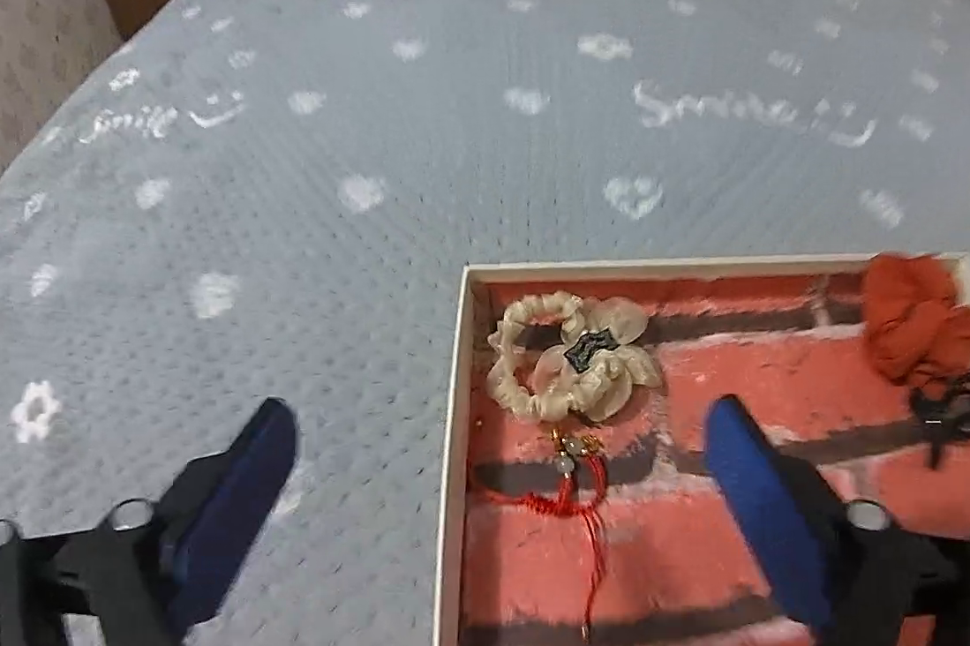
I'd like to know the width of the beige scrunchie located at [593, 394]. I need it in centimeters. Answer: 7.4 cm
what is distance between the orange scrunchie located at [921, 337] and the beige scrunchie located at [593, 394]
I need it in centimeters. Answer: 18.0 cm
